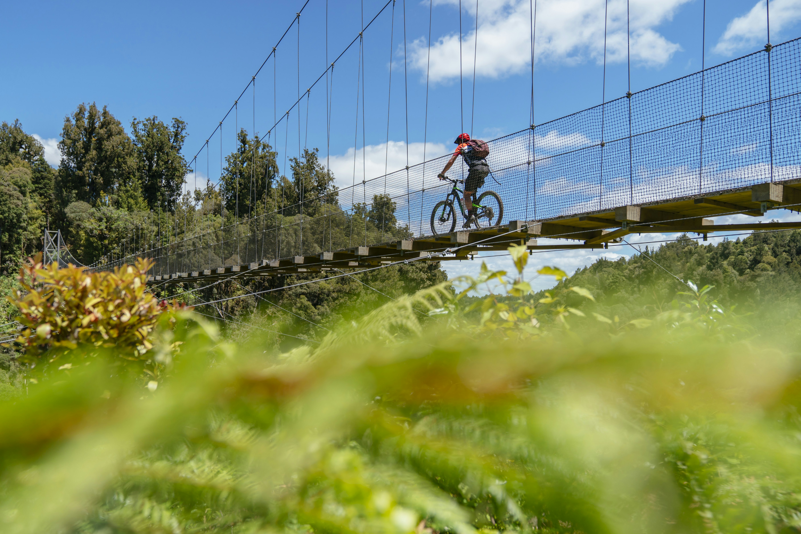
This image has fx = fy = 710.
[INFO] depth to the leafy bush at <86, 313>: 4.34 meters
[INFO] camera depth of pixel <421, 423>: 3.34 meters
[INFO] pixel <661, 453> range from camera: 3.29 meters
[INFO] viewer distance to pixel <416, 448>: 3.31 meters
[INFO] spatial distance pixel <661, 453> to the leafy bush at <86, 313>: 3.34 meters
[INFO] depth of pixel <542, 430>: 3.28 meters
